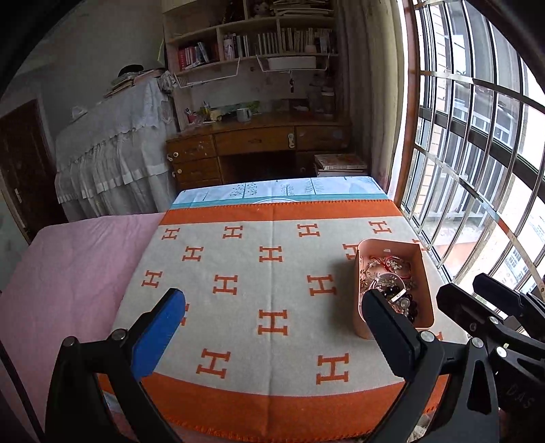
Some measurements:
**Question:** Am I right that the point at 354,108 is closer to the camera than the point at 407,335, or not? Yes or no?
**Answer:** No

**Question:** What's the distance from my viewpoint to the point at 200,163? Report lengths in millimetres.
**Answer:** The camera is separated from the point at 200,163 by 1279 mm.

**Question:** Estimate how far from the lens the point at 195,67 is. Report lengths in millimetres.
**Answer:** The distance from the camera to the point at 195,67 comes out to 1062 mm.

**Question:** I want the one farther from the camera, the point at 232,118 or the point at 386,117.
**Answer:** Of the two, the point at 232,118 and the point at 386,117, the farther is the point at 232,118.

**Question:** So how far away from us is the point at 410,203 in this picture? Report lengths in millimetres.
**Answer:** The z-distance from the camera to the point at 410,203 is 959 mm.

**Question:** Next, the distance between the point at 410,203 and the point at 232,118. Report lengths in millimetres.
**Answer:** Measured in 3D, the distance from the point at 410,203 to the point at 232,118 is 1329 mm.

